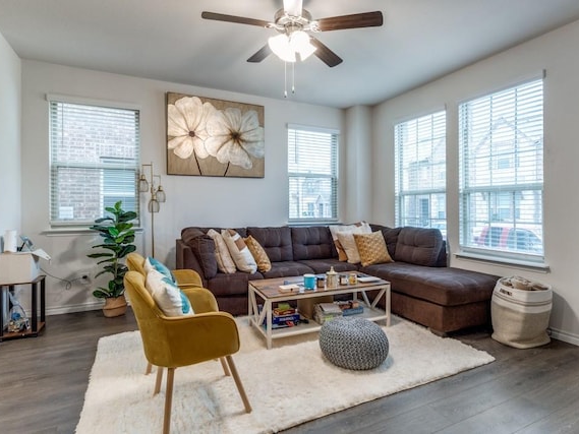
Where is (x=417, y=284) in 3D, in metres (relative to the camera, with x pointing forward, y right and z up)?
(3.18, 1.25, -0.65)

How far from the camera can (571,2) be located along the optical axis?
8.13 feet

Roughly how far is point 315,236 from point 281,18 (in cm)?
279

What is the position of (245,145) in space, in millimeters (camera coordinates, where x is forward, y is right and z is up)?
(4551, -597, 976)

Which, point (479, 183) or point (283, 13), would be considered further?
point (479, 183)

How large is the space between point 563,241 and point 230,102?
3977 mm

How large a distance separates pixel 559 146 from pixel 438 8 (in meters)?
1.61

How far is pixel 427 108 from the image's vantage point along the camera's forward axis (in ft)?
13.8

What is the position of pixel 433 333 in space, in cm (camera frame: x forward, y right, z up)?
(298, 131, -106)

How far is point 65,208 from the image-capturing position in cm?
379

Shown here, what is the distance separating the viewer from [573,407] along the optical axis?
188 centimetres

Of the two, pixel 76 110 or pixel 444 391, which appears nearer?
pixel 444 391

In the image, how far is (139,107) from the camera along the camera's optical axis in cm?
405

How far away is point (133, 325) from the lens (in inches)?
131

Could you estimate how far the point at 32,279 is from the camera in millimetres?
3046

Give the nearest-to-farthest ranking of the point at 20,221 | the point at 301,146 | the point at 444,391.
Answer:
the point at 444,391 → the point at 20,221 → the point at 301,146

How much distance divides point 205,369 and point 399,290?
6.75ft

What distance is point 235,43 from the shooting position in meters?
3.16

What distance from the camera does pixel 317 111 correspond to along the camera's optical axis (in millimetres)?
5081

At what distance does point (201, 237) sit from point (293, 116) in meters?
2.45

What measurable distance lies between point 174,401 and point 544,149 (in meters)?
3.59

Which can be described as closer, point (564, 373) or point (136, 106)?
point (564, 373)

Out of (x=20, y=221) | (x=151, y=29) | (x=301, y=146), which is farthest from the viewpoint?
(x=301, y=146)
